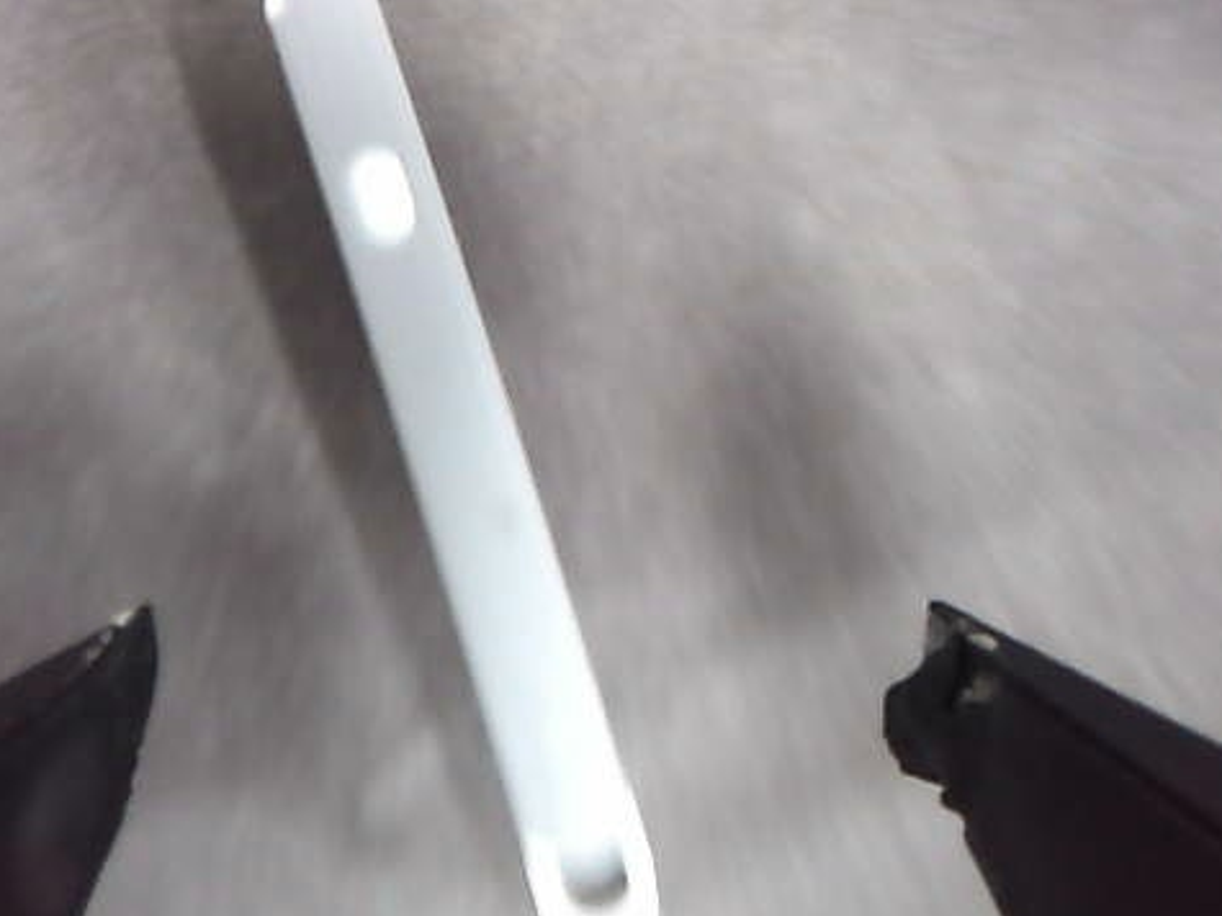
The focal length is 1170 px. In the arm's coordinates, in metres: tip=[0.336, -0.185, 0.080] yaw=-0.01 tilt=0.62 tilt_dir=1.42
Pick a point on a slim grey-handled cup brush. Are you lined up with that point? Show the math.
Slim grey-handled cup brush: pixel (441, 394)
Going straight down, the gripper lands at: (505, 669)
Error right in the image ≈ -0.011 m
Error up in the image ≈ 0.044 m
Image right, in the arm's axes = (cos(yaw), sin(yaw)) = (cos(-0.01), sin(-0.01)) = (1.000, -0.010)
Image up, in the arm's axes = (-sin(yaw), cos(yaw)) = (0.010, 1.000)
Move = error right × image right + error up × image up = -0.011 × (1.000, -0.010) + 0.044 × (0.010, 1.000) = (-0.011, 0.044) m
New position = tip + move = (0.336, -0.185) + (-0.011, 0.044) = (0.325, -0.141) m
Length of the move = √((-0.011)² + 0.044²) = 0.045 m
Lined up (within 0.02 m)? 0.045 ≥ 0.02, so no
